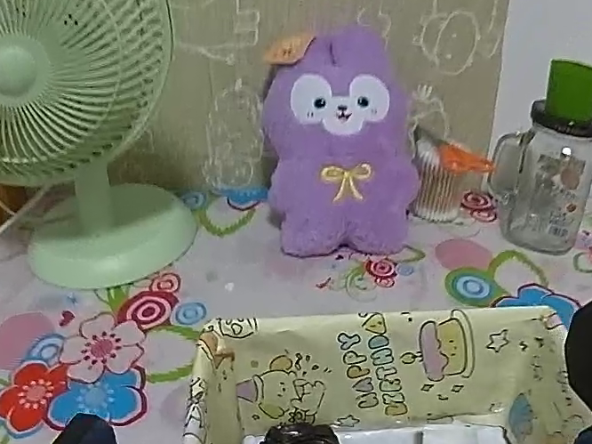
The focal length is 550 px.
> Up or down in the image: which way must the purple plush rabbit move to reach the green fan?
up
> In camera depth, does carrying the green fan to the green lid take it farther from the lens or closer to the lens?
farther
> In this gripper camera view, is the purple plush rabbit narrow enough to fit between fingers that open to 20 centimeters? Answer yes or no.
yes
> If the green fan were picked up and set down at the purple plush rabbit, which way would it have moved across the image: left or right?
right
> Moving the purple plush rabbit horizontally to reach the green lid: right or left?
right
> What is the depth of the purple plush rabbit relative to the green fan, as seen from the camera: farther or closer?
farther
